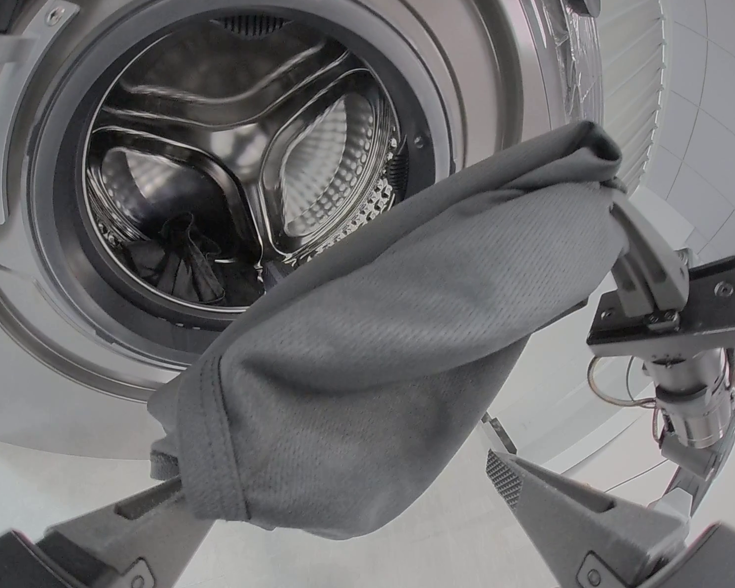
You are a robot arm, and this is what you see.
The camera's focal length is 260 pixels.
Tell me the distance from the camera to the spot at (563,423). 1782 millimeters
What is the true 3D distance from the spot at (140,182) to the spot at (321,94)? 315 millimeters
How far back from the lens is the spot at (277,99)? 320 millimeters
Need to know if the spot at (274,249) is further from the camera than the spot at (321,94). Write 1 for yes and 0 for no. 1
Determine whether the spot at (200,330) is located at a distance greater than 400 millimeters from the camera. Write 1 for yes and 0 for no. 0
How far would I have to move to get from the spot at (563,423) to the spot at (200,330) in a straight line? 2706 millimeters
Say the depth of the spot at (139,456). 266 millimeters
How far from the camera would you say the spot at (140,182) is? 309 millimeters
